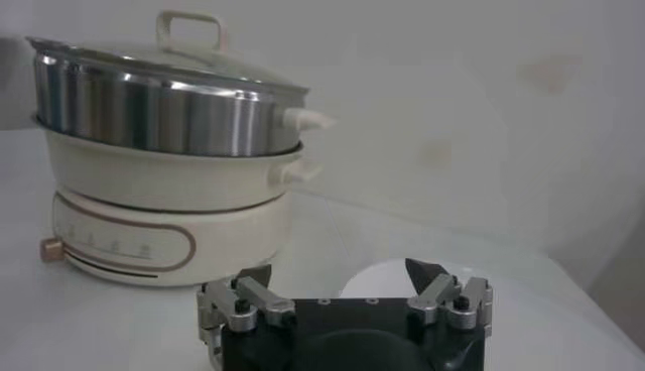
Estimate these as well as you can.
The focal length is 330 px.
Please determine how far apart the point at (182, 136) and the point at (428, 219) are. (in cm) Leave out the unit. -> 51.1
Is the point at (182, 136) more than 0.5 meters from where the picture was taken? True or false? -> False.
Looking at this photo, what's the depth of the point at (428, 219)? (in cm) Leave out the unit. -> 66.3
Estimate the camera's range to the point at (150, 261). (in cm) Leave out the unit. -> 31.5
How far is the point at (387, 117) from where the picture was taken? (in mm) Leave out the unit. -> 627
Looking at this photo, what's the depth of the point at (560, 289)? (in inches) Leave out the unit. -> 19.6
